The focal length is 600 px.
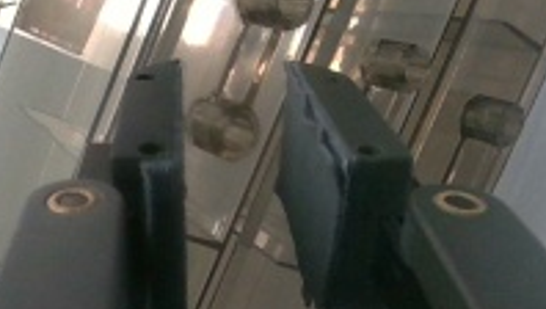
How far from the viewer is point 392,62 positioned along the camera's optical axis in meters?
0.131

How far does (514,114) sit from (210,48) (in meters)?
0.077

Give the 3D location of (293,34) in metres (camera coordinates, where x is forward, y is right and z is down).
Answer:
(0.110, 0.003, -0.022)

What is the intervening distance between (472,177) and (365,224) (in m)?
0.076

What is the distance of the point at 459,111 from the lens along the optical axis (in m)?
0.150

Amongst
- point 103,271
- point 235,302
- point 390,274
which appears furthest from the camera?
point 235,302

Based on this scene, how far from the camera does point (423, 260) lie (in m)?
0.075

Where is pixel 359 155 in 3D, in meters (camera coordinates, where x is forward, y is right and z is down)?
(0.084, 0.012, 0.000)

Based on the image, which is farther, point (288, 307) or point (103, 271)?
point (288, 307)

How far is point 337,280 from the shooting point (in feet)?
0.295

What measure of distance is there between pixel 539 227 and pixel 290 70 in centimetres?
8.2

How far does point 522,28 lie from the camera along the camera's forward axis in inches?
6.11

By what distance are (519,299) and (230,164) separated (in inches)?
2.29

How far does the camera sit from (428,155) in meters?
0.147

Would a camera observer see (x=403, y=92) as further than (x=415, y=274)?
Yes

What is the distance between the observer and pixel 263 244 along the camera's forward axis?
0.129 meters

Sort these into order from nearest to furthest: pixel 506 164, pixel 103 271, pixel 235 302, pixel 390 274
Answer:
pixel 103 271 → pixel 390 274 → pixel 235 302 → pixel 506 164

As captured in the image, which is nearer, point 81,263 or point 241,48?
point 81,263

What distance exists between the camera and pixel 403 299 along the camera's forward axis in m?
0.082

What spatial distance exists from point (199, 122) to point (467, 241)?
53 mm

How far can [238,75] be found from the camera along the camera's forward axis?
0.107 m

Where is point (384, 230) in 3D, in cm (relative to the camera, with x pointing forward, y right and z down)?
(8.6, 1.5, 1.1)

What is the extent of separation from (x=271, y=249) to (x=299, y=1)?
53 mm
